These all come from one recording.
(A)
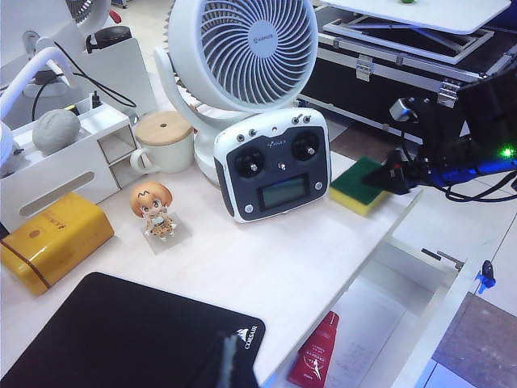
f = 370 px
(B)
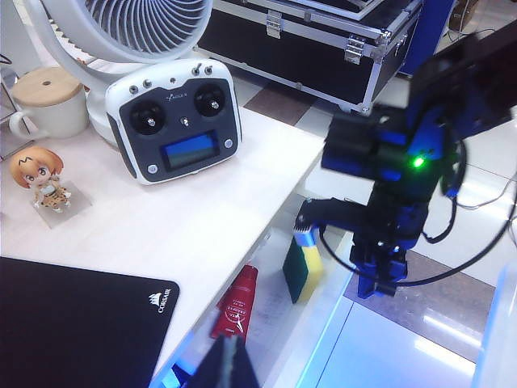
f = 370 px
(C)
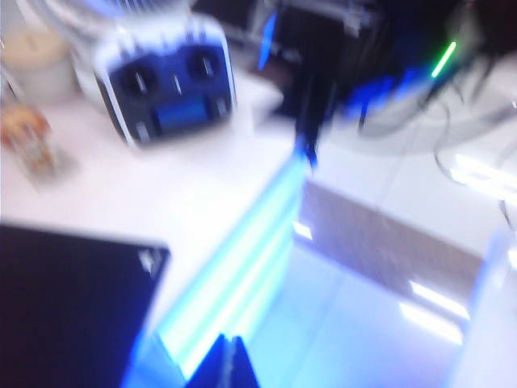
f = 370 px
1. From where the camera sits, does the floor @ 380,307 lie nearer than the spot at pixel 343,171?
yes
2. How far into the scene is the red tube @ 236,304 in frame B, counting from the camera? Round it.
Roughly 23in.
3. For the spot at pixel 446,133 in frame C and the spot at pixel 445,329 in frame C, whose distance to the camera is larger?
It would be the spot at pixel 446,133 in frame C.
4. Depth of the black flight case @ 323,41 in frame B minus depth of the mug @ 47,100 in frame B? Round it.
Looks like 44in.
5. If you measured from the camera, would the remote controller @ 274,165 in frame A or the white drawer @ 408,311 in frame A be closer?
Going with the remote controller.
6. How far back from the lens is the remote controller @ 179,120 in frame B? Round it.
It's about 20in away.
